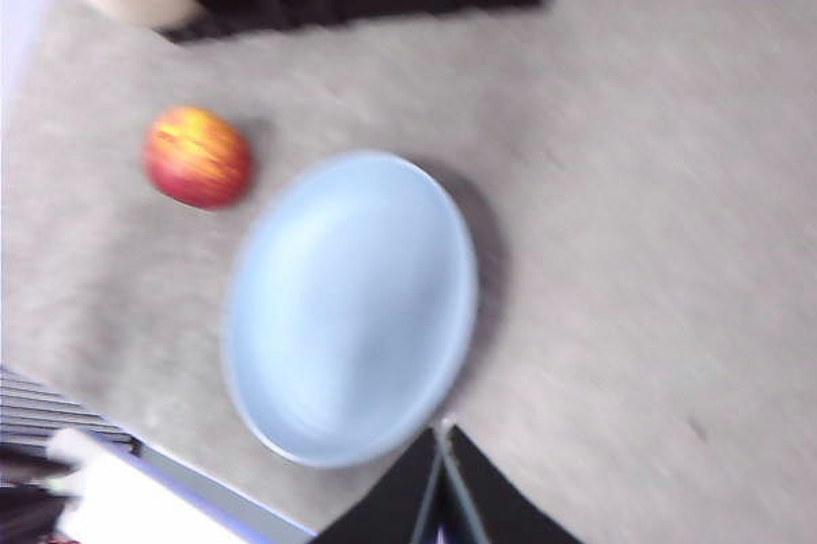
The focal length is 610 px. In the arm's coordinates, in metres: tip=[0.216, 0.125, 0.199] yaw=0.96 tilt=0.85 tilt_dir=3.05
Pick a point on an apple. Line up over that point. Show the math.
Apple: pixel (197, 158)
Spot straight below the gripper: (638, 497)
Gap right in the image ≈ -0.280 m
Gap up in the image ≈ 0.241 m
Image right, in the arm's axes = (cos(yaw), sin(yaw)) = (cos(0.96), sin(0.96)) = (0.574, 0.819)
Image up, in the arm's axes = (-sin(yaw), cos(yaw)) = (-0.819, 0.574)
Move = gap right * image right + gap up * image up = -0.280 * (0.574, 0.819) + 0.241 * (-0.819, 0.574) = (-0.358, -0.091) m
Goal = tip + move = (0.216, 0.125) + (-0.358, -0.091) = (-0.142, 0.034) m
Distance to move = sqrt((-0.358)^2 + (-0.091)^2) = 0.369 m
Lined up already (within 0.02 m)? 0.369 >= 0.02, so no
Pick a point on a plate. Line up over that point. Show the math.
Plate: pixel (352, 307)
Spot straight below the gripper: (638, 497)
Gap right in the image ≈ -0.177 m
Gap up in the image ≈ 0.127 m
Image right, in the arm's axes = (cos(yaw), sin(yaw)) = (cos(0.96), sin(0.96)) = (0.574, 0.819)
Image up, in the arm's axes = (-sin(yaw), cos(yaw)) = (-0.819, 0.574)
Move = gap right * image right + gap up * image up = -0.177 * (0.574, 0.819) + 0.127 * (-0.819, 0.574) = (-0.206, -0.072) m
Goal = tip + move = (0.216, 0.125) + (-0.206, -0.072) = (0.010, 0.053) m
Distance to move = sqrt((-0.206)^2 + (-0.072)^2) = 0.218 m
Lined up already (within 0.02 m)? 0.218 >= 0.02, so no
